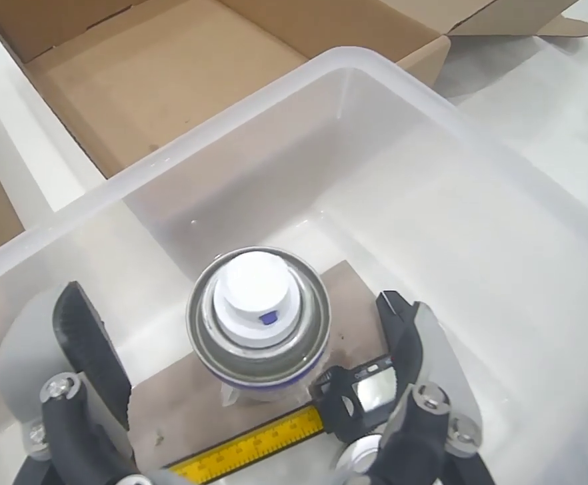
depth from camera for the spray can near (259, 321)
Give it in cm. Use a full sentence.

The spray can near (259, 321) lies at roughly 7.4 cm from the camera.

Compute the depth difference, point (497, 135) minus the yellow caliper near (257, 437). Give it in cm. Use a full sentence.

Point (497, 135) is farther from the camera than the yellow caliper near (257, 437) by 12.6 cm.

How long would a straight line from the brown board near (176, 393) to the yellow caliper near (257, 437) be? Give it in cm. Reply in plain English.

Straight-line distance, the brown board near (176, 393) to the yellow caliper near (257, 437): 5.1 cm.

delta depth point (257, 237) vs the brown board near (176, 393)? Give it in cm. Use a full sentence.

Taking the brown board near (176, 393) as the reference, point (257, 237) is farther away by 4.1 cm.

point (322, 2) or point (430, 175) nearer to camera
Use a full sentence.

When point (322, 2) and point (430, 175) are compared by distance to the camera, the closer is point (430, 175).

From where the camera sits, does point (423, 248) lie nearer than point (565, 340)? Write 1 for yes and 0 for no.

0

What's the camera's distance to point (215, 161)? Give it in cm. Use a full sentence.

In this image, the depth of point (215, 161) is roughly 13.1 cm.

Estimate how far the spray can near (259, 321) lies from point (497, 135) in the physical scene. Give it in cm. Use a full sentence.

In the real scene, point (497, 135) and the spray can near (259, 321) are separated by 27.8 cm, point to point.

